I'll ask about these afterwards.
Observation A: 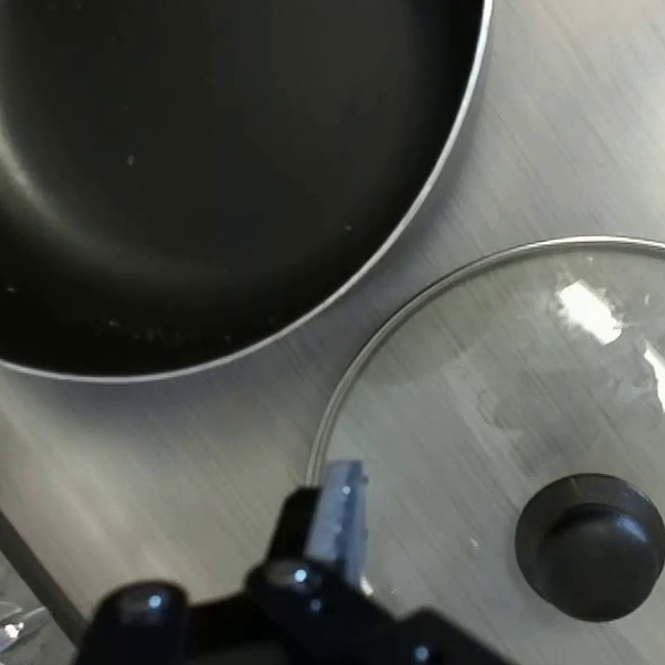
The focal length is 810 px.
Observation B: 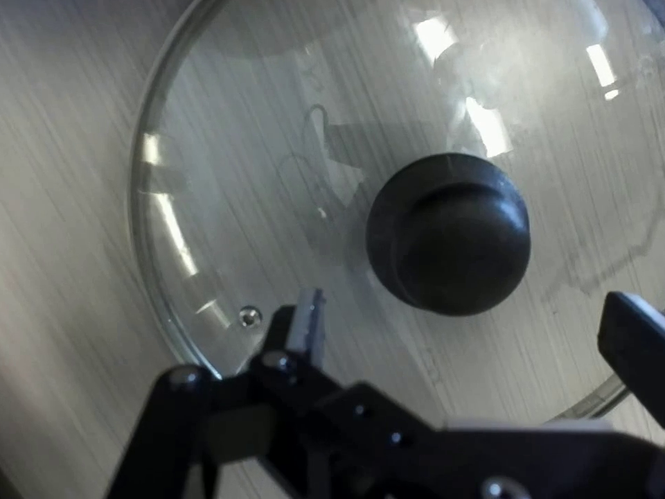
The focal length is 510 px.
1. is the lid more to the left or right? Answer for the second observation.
Right
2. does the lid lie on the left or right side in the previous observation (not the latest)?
Right
